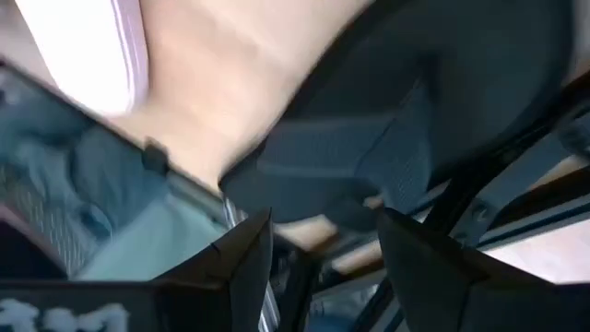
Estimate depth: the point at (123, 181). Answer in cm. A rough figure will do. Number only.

62

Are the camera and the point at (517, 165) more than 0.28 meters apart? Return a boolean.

False

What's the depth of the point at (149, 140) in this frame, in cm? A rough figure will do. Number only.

31

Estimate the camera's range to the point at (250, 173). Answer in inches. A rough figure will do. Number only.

11

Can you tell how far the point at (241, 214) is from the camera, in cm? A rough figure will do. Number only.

34

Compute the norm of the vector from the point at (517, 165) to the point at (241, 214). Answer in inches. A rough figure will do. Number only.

10

